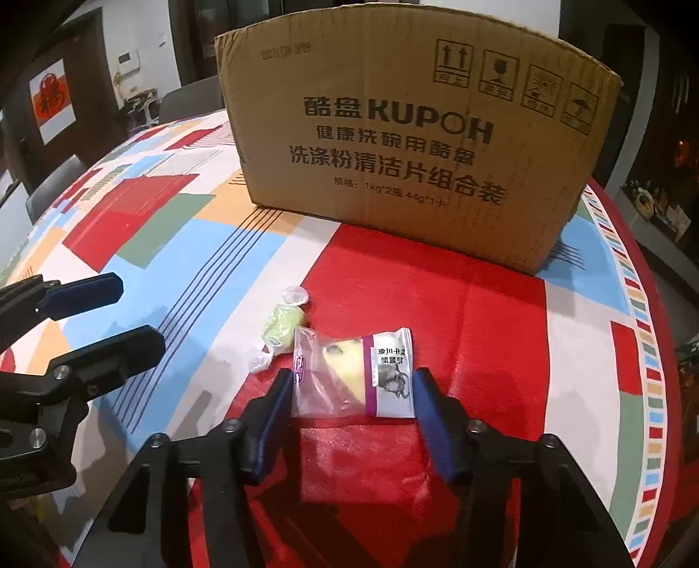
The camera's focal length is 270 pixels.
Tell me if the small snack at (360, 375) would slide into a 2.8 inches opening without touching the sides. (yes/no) yes
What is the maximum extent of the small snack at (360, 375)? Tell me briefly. I'd say 2.1 inches.
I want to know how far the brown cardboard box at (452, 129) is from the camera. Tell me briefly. Close to 4.2 inches.
